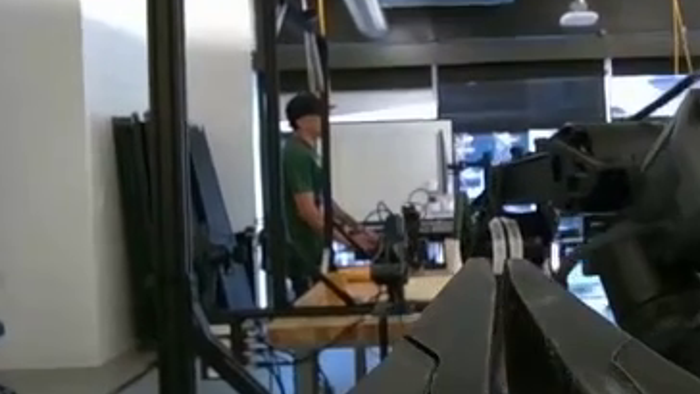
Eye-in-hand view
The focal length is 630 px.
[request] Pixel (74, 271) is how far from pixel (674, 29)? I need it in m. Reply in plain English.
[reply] approx 4.50m
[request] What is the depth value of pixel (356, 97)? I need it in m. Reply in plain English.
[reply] Estimated at 4.98m.
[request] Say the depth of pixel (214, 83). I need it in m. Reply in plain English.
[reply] It's roughly 4.48m from the lens.
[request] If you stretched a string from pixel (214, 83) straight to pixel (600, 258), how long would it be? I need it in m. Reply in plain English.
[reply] Around 4.37m.
